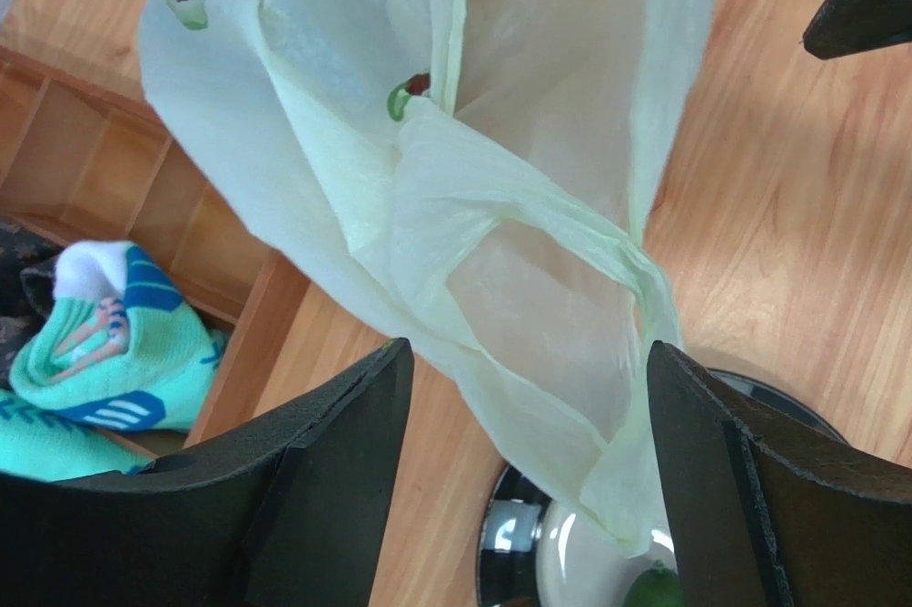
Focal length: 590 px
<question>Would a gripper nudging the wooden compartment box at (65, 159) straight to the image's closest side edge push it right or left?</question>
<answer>left</answer>
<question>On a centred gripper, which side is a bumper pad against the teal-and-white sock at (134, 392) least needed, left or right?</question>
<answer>right</answer>
